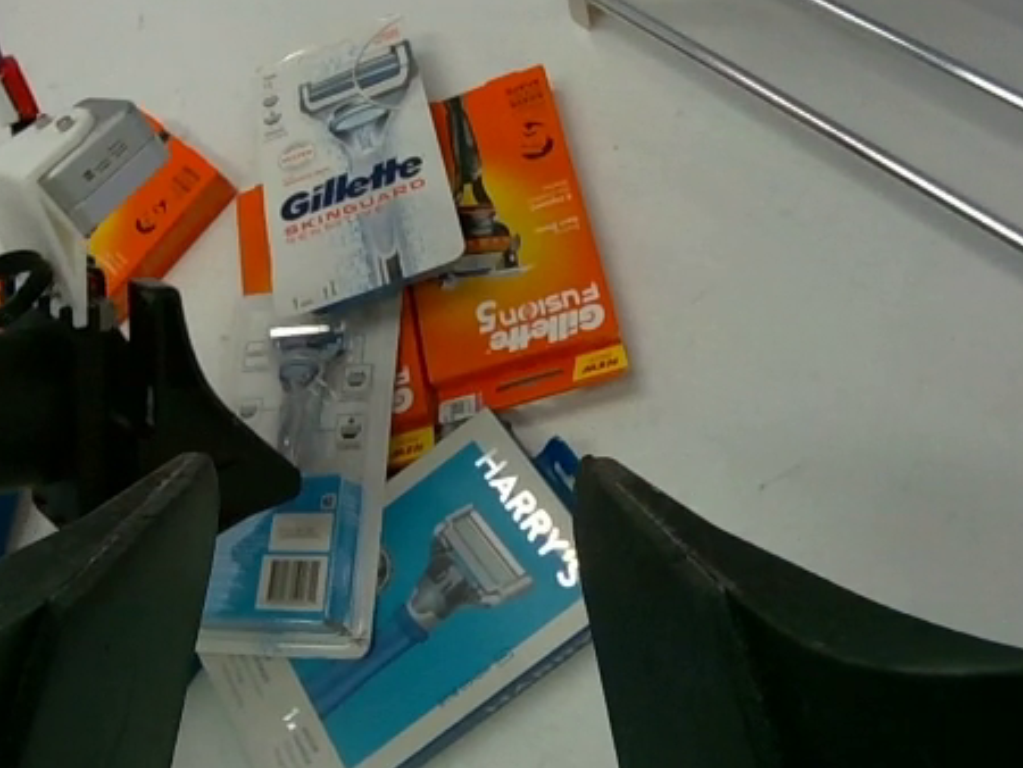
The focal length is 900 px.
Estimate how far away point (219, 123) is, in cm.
62.0
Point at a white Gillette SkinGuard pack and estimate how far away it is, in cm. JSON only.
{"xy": [362, 219], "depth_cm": 48.1}
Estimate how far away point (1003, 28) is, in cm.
44.7
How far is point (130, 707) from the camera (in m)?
0.10
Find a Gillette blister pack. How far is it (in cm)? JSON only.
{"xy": [292, 587], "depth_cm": 40.9}
